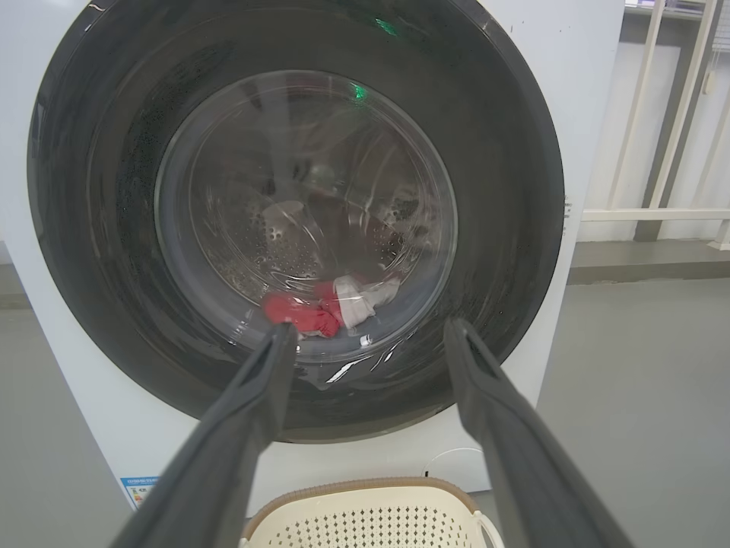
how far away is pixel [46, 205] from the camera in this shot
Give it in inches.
Around 12.5 inches
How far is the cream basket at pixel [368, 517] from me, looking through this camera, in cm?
Around 48.7 centimetres
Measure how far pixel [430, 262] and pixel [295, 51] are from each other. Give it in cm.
Around 24.5 centimetres
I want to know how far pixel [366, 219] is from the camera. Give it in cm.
Around 44.4 centimetres
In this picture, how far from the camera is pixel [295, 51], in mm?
Around 304 millimetres
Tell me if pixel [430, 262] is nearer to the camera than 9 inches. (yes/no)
No
